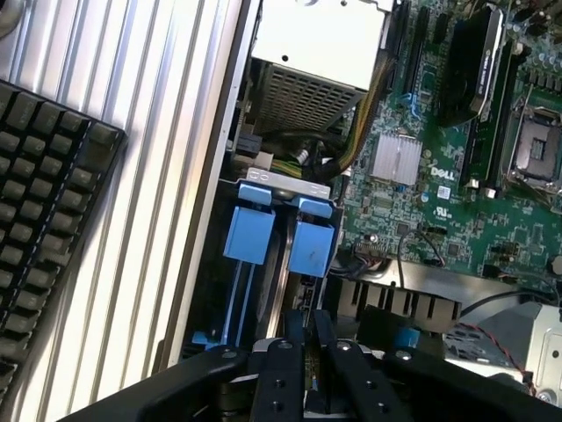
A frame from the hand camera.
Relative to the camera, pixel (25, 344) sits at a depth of 28.4 centimeters.
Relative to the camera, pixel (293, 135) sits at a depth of 23.7 centimeters.
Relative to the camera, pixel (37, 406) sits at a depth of 31.1 centimeters.
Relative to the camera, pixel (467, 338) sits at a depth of 32.9 centimeters.
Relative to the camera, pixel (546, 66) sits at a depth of 36.2 centimeters.
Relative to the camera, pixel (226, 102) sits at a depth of 16.1 centimeters.
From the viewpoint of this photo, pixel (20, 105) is 27.4 centimeters away.
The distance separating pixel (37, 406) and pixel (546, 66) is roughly 60.4 centimeters.
